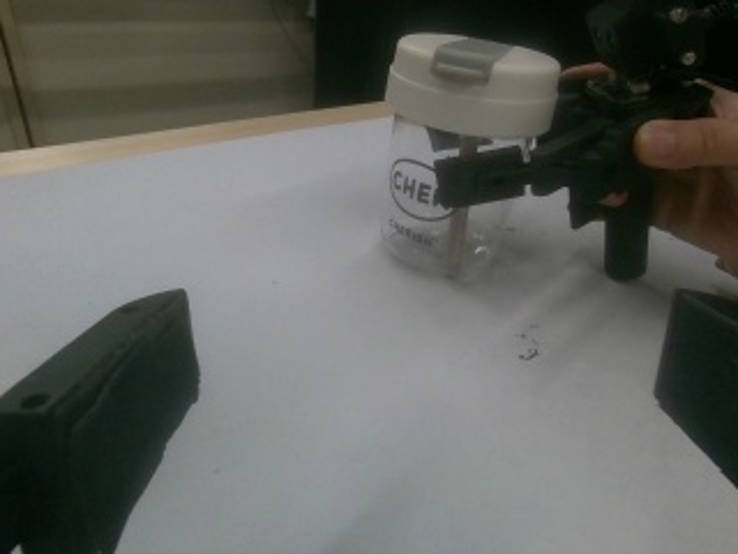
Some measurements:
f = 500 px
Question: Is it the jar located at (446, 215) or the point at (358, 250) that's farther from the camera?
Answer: The point at (358, 250) sits farther back.

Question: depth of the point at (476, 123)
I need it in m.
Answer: It's 0.217 m away.

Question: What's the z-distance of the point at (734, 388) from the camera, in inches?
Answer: The camera is 3.0 in from the point at (734, 388).

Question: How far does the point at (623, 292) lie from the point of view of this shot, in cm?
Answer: It's 29.0 cm away.

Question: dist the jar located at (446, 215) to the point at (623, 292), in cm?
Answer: roughly 12.4 cm

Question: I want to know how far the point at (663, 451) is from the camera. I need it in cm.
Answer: Close to 19.4 cm.

